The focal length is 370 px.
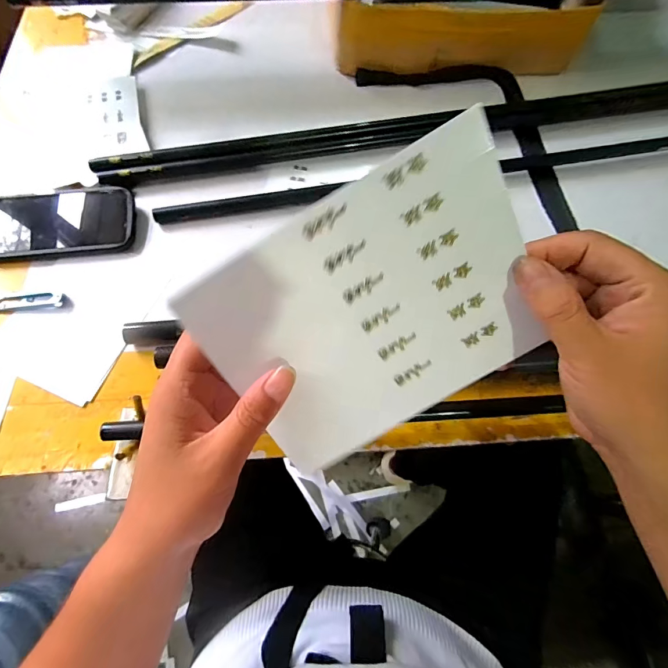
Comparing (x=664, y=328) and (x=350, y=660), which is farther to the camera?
(x=350, y=660)

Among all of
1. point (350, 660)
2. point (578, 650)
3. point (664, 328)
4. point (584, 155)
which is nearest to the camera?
point (664, 328)

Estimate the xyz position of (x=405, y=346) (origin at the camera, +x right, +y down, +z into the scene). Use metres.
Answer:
(0.039, 0.007, 0.202)

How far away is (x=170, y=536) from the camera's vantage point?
6.84 inches

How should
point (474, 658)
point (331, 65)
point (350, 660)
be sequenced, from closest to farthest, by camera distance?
point (350, 660) < point (474, 658) < point (331, 65)

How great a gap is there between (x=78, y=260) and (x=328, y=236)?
36.6cm

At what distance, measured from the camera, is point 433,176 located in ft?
0.544

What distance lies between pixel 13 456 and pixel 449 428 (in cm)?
41.2

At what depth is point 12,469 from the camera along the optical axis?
1.078ft

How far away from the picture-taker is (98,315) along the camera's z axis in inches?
15.43

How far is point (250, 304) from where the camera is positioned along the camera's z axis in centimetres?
18.7

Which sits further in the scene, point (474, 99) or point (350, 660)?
point (474, 99)

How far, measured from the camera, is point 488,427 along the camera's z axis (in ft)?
1.203

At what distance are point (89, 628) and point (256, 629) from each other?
0.783 ft

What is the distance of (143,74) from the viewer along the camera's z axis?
51.6cm

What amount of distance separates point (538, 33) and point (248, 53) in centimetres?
41.1

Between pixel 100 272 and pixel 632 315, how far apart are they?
46.3 centimetres

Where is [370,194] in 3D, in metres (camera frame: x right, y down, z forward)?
(0.016, -0.063, 0.168)

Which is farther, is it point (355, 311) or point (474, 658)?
point (474, 658)

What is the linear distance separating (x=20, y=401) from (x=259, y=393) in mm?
317

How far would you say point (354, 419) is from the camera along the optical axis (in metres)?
0.213

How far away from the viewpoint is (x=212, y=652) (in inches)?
15.43

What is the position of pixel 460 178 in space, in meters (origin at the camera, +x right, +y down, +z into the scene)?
(0.057, -0.070, 0.166)
